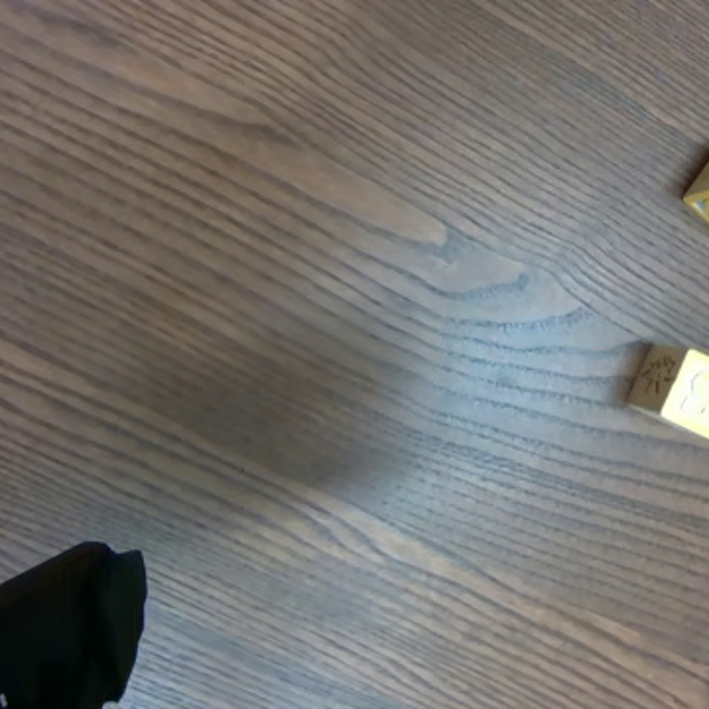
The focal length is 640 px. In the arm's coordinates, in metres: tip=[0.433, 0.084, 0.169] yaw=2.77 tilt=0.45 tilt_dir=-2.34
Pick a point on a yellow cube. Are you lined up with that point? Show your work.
Yellow cube: pixel (690, 390)
Where the gripper would land: (356, 417)
Offset right in the image ~ 0.133 m
Offset up in the image ~ 0.013 m
Image right, in the arm's axes = (cos(yaw), sin(yaw)) = (cos(2.77), sin(2.77)) = (-0.932, 0.363)
Image up, in the arm's axes = (-sin(yaw), cos(yaw)) = (-0.363, -0.932)
Move = offset right * image right + offset up * image up = 0.133 * (-0.932, 0.363) + 0.013 * (-0.363, -0.932) = (-0.129, 0.036) m
Target = tip + move = (0.433, 0.084) + (-0.129, 0.036) = (0.304, 0.120) m
Length of the move = sqrt((-0.129)**2 + 0.036**2) = 0.134 m
Lined up (within 0.02 m)? 0.134 >= 0.02, so no
